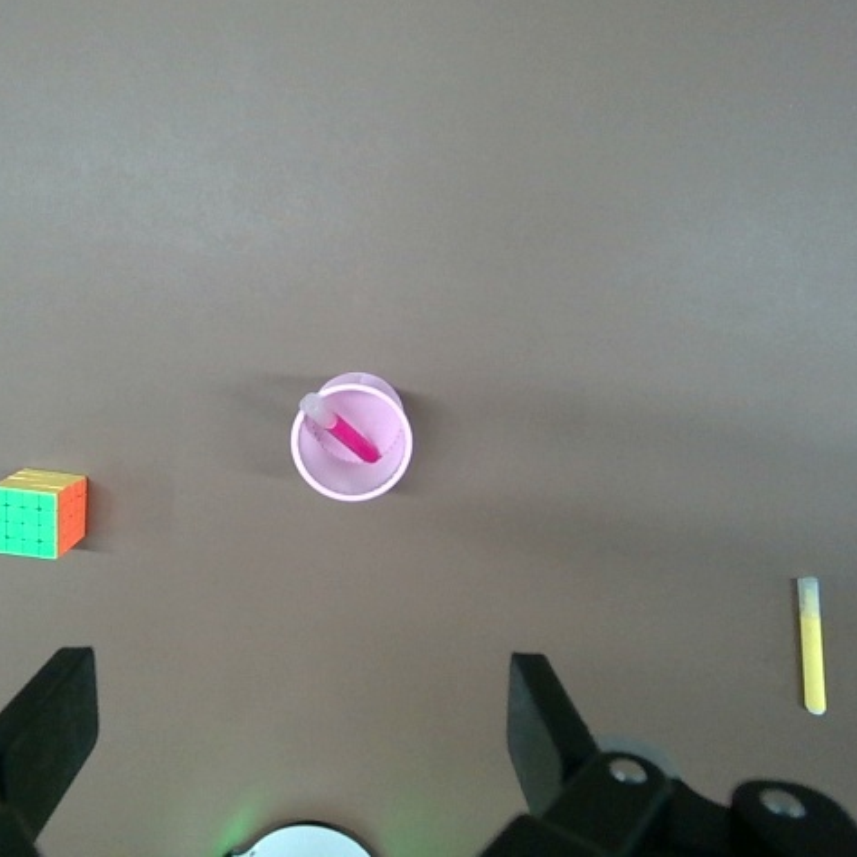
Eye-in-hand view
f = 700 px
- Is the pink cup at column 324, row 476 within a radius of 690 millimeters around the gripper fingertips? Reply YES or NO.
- YES
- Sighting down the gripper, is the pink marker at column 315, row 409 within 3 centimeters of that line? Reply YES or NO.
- NO
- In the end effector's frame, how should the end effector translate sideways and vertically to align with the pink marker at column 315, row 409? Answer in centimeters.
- To center the pink marker at column 315, row 409 on the tool axis, the gripper moves 1.3 centimeters to the left and 4.7 centimeters up.
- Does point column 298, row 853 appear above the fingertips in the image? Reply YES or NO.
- NO.
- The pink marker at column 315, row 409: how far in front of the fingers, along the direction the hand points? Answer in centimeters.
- Measured along the approach axis, the fingertips are short of the pink marker at column 315, row 409 by 34.9 centimeters.
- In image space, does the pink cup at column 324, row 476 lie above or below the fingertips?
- The pink cup at column 324, row 476 appears above the fingertips in the image.
